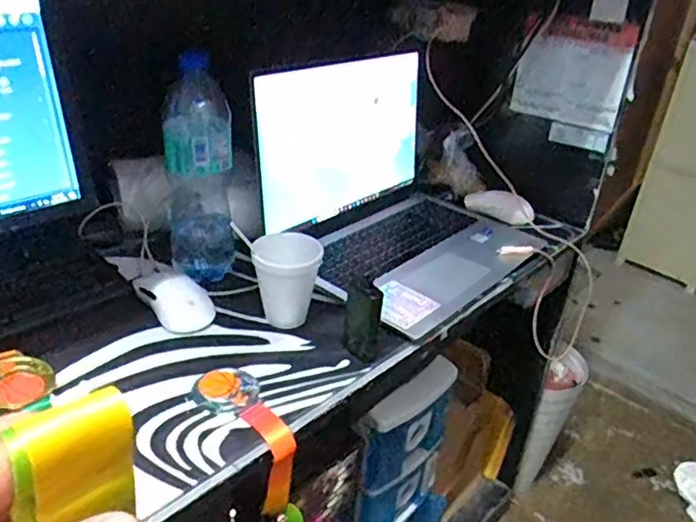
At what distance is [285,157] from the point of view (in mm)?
885

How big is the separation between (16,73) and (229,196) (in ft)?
0.86

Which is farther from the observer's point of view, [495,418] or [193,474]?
[495,418]

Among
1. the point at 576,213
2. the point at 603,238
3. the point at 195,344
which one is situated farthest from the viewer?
the point at 603,238

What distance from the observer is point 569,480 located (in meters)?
1.37

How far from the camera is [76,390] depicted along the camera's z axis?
0.56m

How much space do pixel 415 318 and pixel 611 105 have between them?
501 mm

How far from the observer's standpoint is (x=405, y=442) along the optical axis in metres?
0.85

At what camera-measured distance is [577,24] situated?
965 mm

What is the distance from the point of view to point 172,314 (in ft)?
2.21

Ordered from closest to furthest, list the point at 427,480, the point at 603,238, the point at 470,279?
the point at 470,279
the point at 427,480
the point at 603,238

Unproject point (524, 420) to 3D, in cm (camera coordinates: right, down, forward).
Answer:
(35.3, 32.0, 120.5)

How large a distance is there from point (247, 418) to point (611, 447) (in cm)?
117.6

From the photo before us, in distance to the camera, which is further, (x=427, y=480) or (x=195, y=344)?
(x=427, y=480)

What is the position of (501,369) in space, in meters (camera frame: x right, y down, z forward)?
(0.294, 0.207, 1.149)

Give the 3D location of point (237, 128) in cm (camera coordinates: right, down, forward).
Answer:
(-13.5, -16.3, 73.5)

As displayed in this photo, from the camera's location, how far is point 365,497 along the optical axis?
0.83 m

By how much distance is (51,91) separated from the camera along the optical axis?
66.2cm

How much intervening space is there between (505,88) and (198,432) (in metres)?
0.79

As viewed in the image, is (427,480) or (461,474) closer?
(427,480)

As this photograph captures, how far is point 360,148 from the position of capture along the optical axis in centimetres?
94.2

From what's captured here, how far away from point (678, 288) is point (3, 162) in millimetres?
2136

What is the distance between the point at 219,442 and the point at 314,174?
475 millimetres
